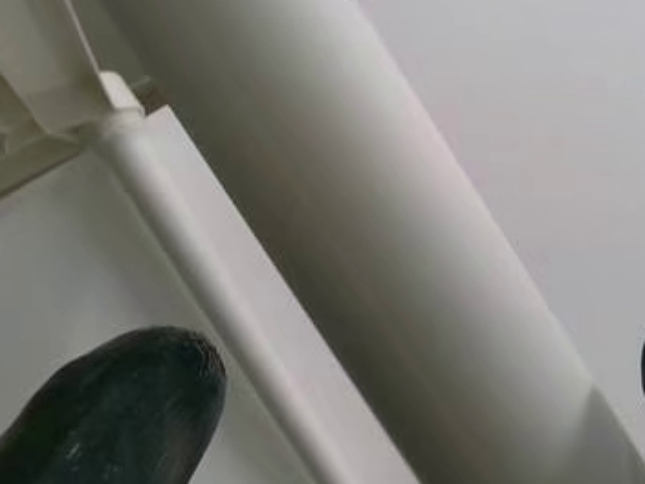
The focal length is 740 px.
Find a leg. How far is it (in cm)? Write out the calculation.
Location: (374, 261)
Edges: (323, 335), (493, 223)
Apparent size = √((493 − 323)² + (335 − 223)²) = 204 px
Actual size ≈ 2.4 cm
Depth = focal length × actual size ÷ apparent size = 740 × 2.4 ÷ 204 = 8.7 cm
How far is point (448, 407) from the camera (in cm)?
8.3
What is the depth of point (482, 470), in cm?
8.4
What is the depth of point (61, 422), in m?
0.07
